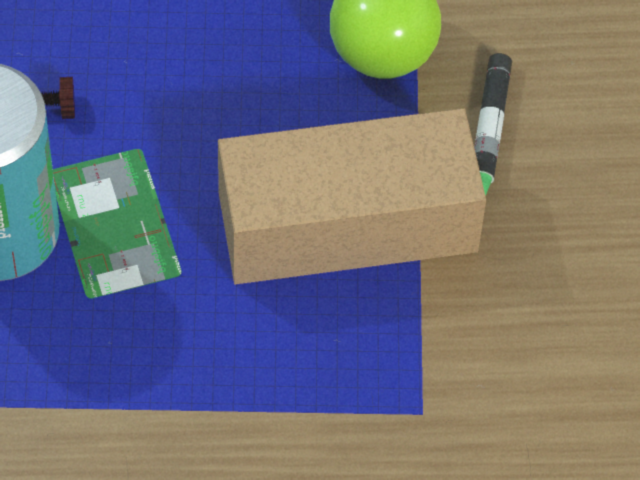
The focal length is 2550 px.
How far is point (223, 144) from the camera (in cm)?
137.2
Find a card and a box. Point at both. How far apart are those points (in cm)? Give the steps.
Card: pixel (115, 223), depth: about 141.0 cm
Box: pixel (350, 195), depth: about 135.7 cm
Difference in the image plane: about 13.0 cm
Depth difference = 141.0 - 135.7 = 5.3 cm
Distance = sqrt(difference in the image plane^2 + depth difference^2) = sqrt(13.0^2 + 5.3^2) = 14.0 cm
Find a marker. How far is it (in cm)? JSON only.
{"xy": [492, 116], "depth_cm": 143.8}
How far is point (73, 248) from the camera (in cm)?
140.2
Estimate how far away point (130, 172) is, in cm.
142.7
